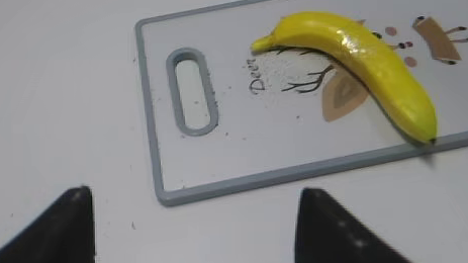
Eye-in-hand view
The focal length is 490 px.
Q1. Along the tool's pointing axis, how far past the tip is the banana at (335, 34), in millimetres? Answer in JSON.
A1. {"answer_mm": 351}

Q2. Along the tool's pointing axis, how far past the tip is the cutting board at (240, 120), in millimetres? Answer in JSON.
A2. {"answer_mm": 311}

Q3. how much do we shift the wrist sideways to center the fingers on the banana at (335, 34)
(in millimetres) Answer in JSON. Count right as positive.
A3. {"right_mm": 134}

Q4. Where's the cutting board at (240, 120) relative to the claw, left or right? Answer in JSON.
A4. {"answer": "right"}

